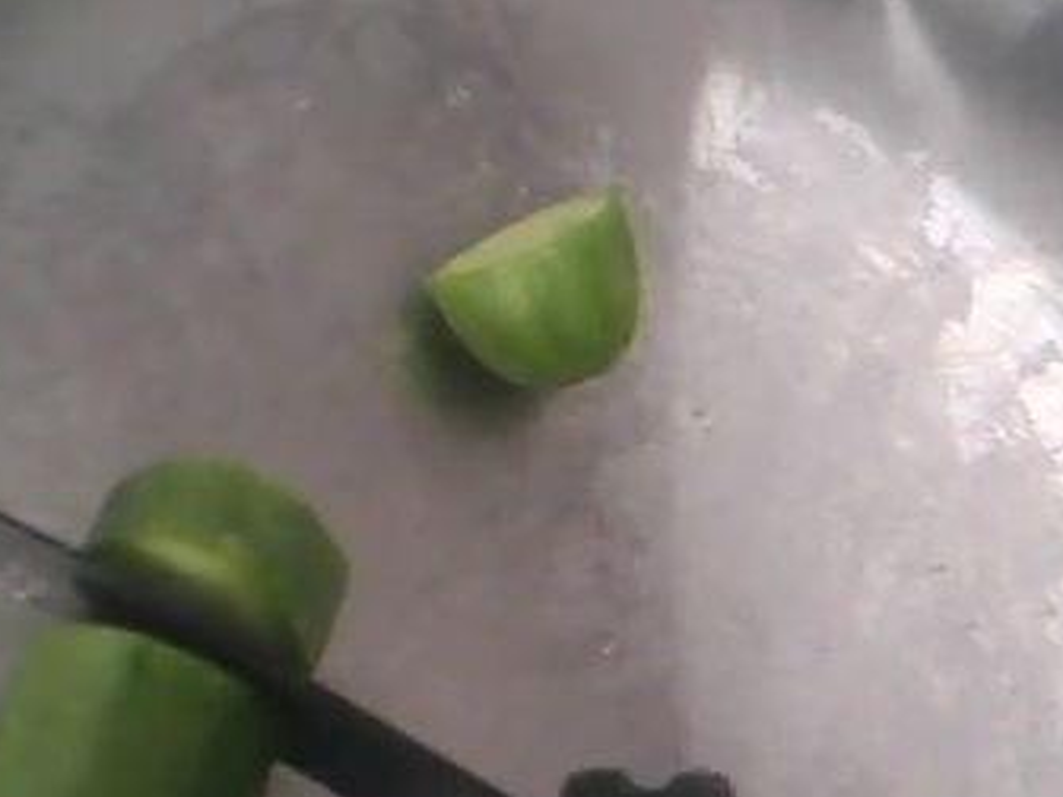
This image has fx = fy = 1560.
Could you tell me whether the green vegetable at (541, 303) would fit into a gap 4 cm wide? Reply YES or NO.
YES
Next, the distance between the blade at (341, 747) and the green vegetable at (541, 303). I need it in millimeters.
Roughly 51 mm.
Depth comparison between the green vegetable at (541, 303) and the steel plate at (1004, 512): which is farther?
My answer is the steel plate.
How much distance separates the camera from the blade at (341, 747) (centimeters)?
The camera is 14.8 cm from the blade at (341, 747).
